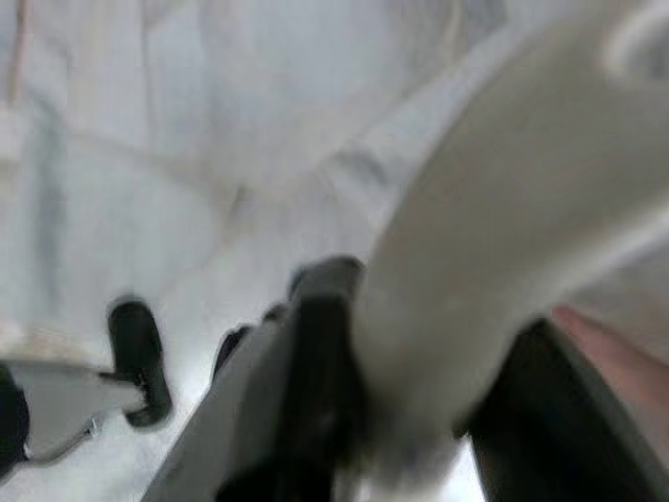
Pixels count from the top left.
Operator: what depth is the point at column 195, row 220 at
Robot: That's 64.2 centimeters.
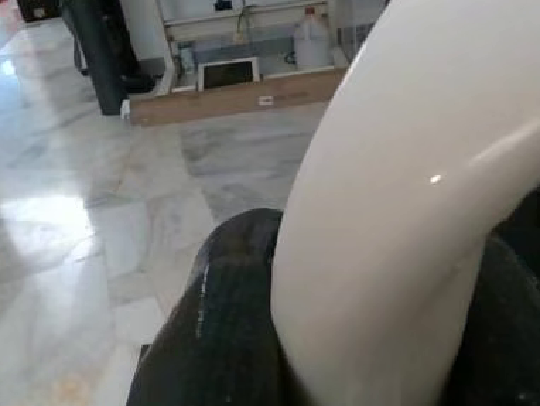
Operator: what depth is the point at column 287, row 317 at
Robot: That's 6.0 centimeters.
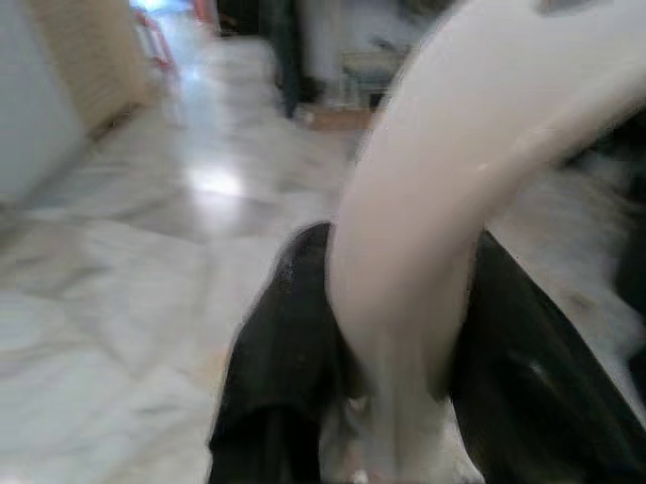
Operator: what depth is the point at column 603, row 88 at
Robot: That's 5.6 centimeters.
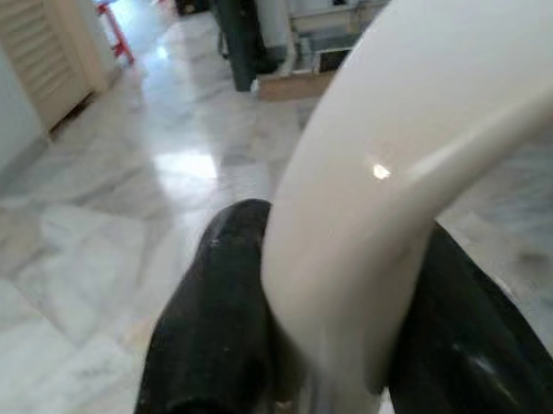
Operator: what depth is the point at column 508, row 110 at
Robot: That's 7.0 centimeters.
